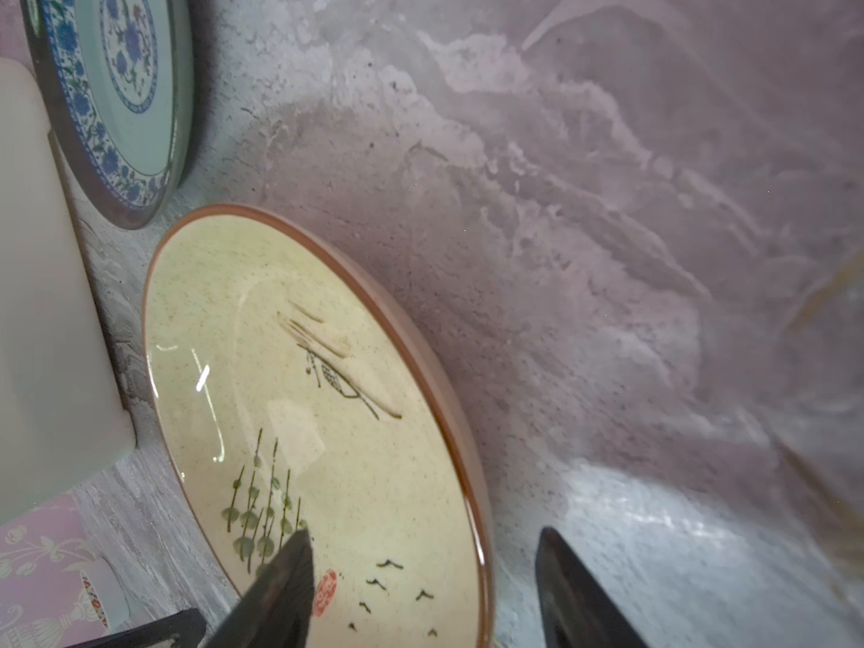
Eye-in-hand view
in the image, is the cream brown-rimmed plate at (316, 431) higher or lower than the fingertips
higher
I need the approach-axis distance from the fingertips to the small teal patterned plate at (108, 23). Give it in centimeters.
around 17.3 centimeters
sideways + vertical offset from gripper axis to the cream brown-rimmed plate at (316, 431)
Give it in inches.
left by 1.7 inches, down by 1.1 inches
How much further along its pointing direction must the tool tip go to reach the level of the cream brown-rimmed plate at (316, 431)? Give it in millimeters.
around 71 millimeters
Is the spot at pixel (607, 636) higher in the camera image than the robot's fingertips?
no
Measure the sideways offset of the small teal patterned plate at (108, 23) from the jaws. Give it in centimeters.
left by 15.4 centimeters
